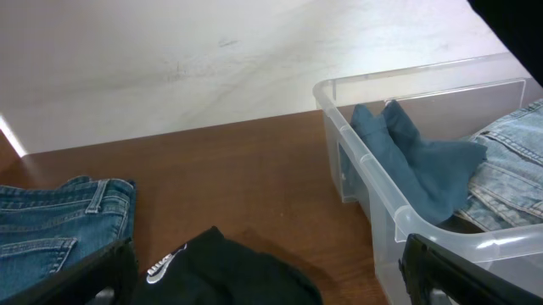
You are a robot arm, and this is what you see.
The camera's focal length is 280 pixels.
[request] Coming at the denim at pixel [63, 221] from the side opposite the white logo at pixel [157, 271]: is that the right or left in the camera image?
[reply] left
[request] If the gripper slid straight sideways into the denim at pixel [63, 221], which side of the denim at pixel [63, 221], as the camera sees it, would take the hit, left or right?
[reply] right
